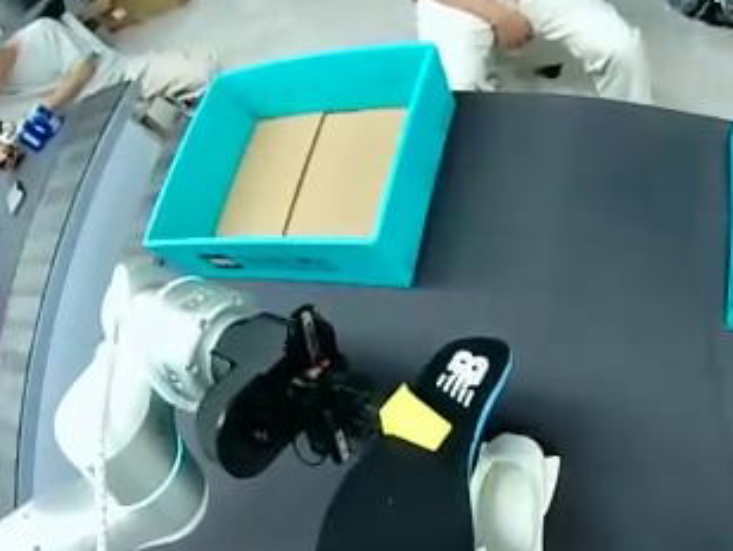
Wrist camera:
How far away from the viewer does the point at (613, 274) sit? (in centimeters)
55.3 cm
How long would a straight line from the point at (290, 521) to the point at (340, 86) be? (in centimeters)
62.3 cm
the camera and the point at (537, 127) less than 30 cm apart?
no
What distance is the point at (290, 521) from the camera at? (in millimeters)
599 mm
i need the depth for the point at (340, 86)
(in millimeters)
740 mm
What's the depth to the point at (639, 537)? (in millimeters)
434 mm
